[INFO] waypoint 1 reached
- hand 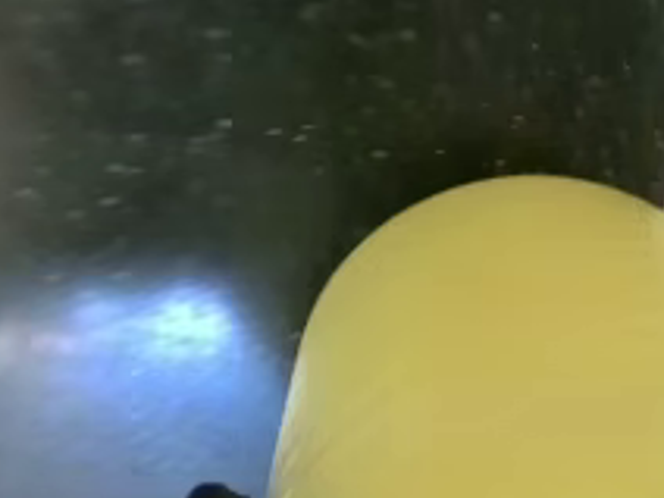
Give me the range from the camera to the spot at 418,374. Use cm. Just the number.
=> 8.9
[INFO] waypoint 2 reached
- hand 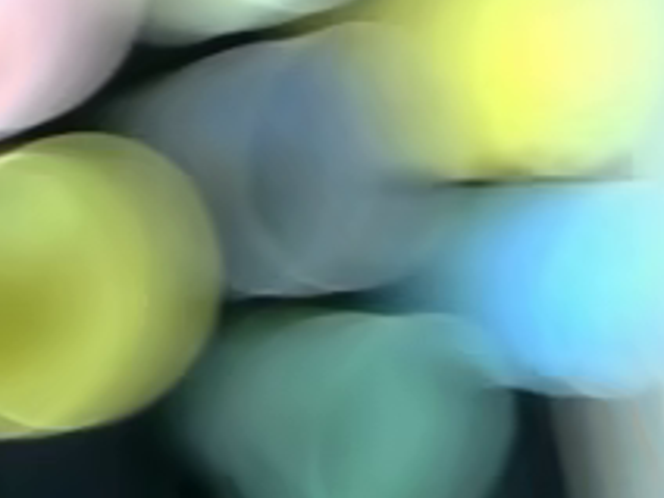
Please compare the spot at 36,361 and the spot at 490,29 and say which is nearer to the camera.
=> spot at 36,361
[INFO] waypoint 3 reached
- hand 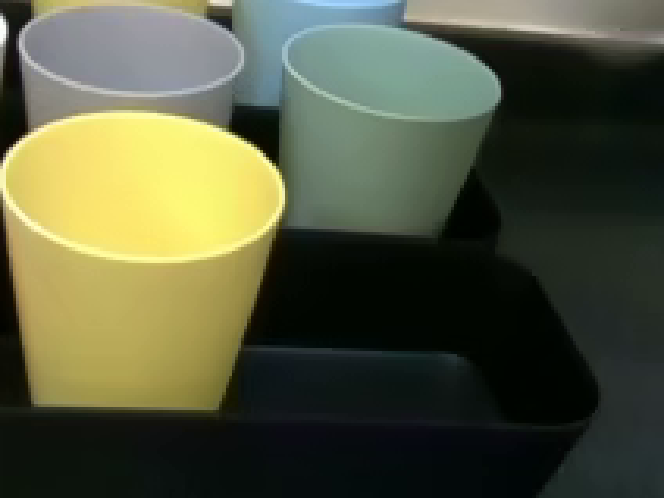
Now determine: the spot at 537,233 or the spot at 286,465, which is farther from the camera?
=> spot at 537,233
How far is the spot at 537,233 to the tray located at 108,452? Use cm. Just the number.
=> 24.0
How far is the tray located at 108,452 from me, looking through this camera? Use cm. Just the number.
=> 26.0
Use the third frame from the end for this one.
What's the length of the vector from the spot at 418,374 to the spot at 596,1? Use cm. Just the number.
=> 6.8
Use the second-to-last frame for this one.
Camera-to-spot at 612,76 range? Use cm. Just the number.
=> 45.2
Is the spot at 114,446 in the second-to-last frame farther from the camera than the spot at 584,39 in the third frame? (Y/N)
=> N
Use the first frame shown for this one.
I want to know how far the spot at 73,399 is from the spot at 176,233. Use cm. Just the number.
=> 2.8
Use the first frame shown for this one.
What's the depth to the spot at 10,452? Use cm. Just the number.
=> 13.8
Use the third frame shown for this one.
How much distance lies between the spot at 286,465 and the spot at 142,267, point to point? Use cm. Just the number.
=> 7.5
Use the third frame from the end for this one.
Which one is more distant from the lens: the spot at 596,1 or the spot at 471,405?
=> spot at 596,1
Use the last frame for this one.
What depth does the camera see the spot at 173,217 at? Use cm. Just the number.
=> 28.9
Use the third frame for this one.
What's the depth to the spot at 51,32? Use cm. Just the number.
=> 32.3
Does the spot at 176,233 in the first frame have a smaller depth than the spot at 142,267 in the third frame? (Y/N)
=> Y
